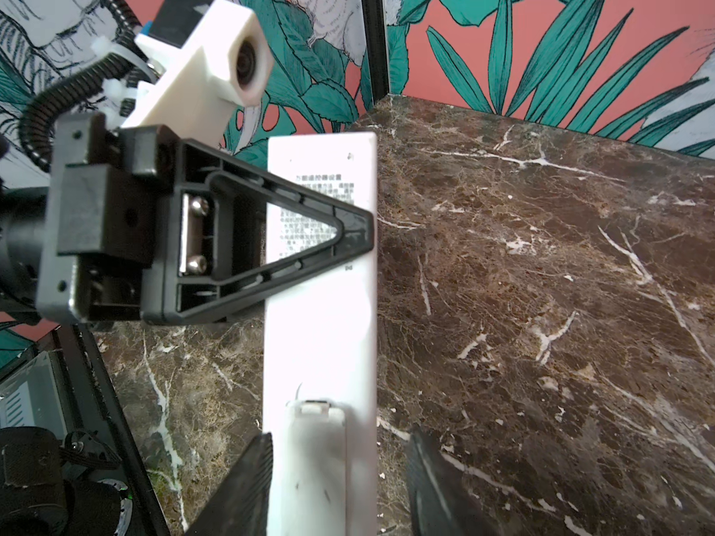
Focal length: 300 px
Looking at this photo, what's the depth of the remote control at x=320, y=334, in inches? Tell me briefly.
The remote control at x=320, y=334 appears at a camera distance of 4.8in.
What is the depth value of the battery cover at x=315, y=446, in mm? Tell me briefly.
The distance between the lens and the battery cover at x=315, y=446 is 115mm.
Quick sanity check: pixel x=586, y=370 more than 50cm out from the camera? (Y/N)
N
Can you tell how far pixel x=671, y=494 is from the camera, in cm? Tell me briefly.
Pixel x=671, y=494 sits 23.5cm from the camera.
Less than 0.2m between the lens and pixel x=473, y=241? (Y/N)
N
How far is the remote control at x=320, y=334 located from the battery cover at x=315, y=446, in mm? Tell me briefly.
The remote control at x=320, y=334 and the battery cover at x=315, y=446 are 40mm apart.
